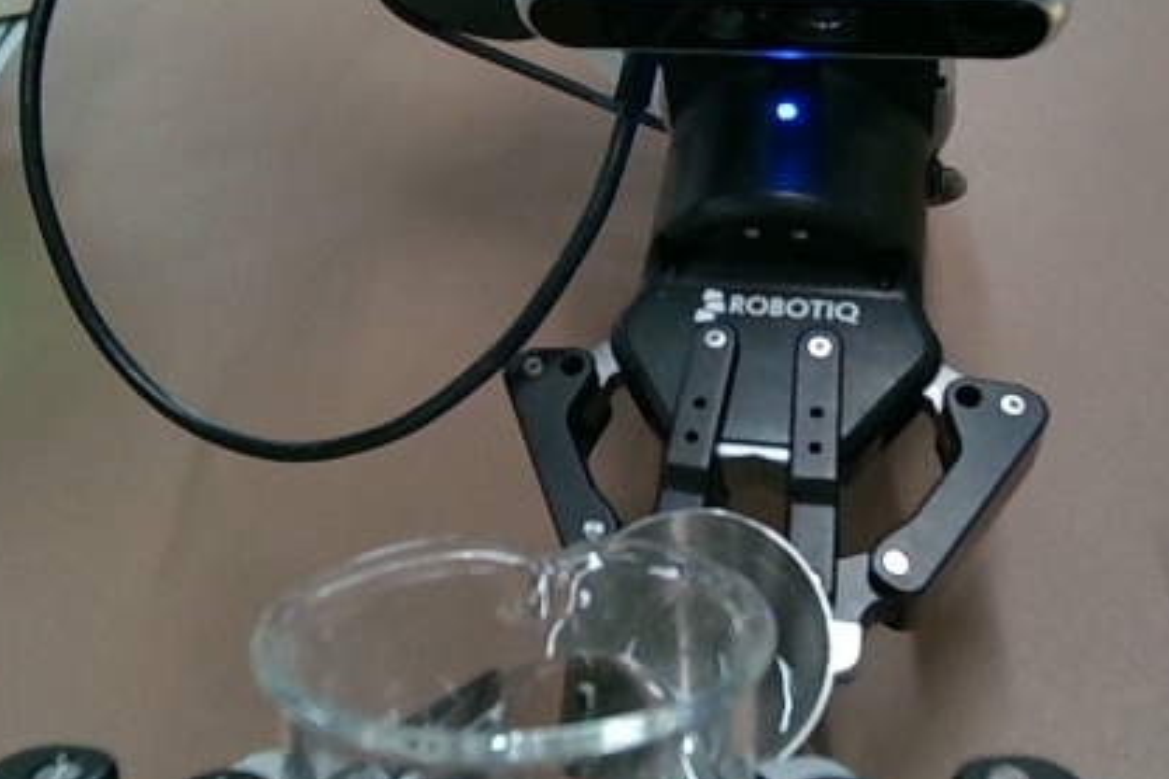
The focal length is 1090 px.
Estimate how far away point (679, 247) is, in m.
0.25
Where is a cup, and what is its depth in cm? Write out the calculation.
Pixel: (522, 760)
Edges: (287, 759), (752, 759)
Size in pixels = 752 - 287 = 465 px
Real size ≈ 4.8 cm
Distance = focal length * real size / size in pixels = 1090 * 4.8 / 465 = 11.3 cm
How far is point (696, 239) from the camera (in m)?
0.24
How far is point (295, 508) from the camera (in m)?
0.40
